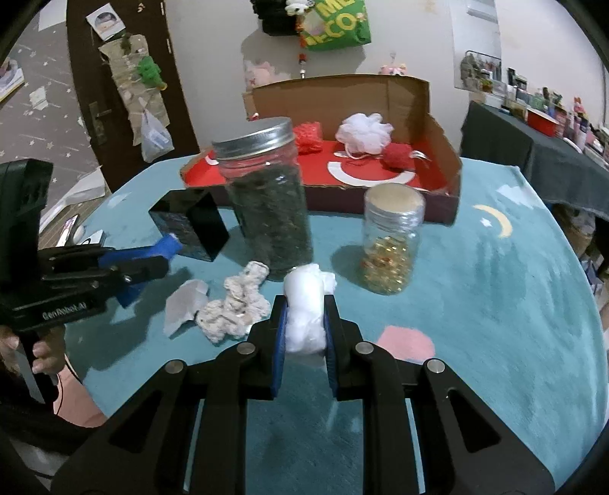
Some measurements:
Of pixel (136, 361) and the white cotton wad at pixel (306, 308), the camera is closer to the white cotton wad at pixel (306, 308).
Of pixel (414, 89) and the white tissue at pixel (183, 305), the camera is closer to the white tissue at pixel (183, 305).
Of pixel (209, 250) and pixel (260, 303), the camera is closer to pixel (260, 303).
Of pixel (318, 429) and pixel (266, 293), the camera is closer to pixel (318, 429).
The z-distance from the camera to pixel (255, 329) is 0.091 m.
